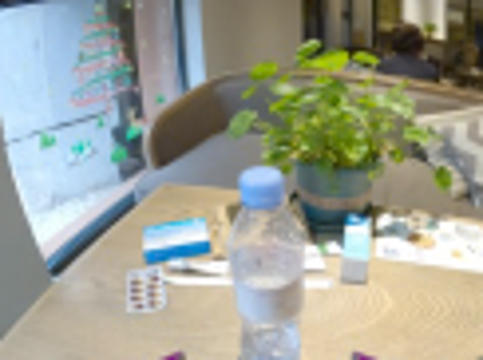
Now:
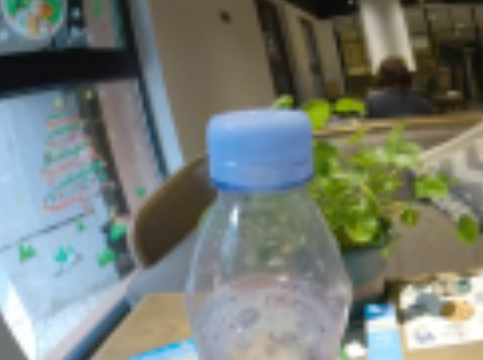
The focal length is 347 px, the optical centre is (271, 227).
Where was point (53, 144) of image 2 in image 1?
[88, 45]
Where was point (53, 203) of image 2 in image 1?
[79, 99]
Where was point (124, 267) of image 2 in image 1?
[128, 169]
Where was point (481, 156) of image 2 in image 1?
[481, 131]
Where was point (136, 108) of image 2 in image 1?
[169, 23]
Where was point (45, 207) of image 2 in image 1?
[71, 101]
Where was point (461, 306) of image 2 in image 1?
[425, 238]
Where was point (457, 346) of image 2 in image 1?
[415, 264]
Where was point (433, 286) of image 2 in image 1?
[406, 218]
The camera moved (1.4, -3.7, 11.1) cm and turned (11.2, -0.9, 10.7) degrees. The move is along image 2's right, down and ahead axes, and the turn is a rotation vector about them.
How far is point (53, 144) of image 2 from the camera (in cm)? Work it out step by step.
Same point in image 1: (88, 45)
Lens distortion: too large to triangulate
Estimated depth ≈ 107.8 cm
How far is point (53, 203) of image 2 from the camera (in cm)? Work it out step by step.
Same point in image 1: (79, 99)
Lens distortion: too large to triangulate
Estimated depth ≈ 107.8 cm
